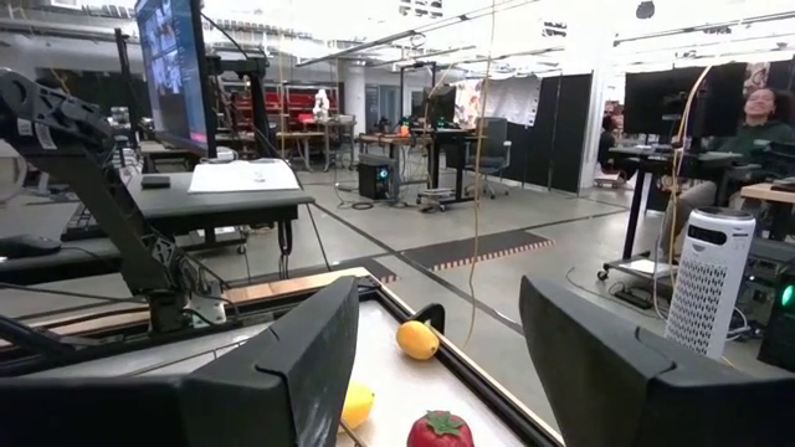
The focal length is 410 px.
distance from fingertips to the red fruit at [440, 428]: 35.3 cm
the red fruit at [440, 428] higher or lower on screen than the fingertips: lower
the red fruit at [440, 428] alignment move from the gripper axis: right by 2.7 cm and down by 27.9 cm
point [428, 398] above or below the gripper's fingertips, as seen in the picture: below
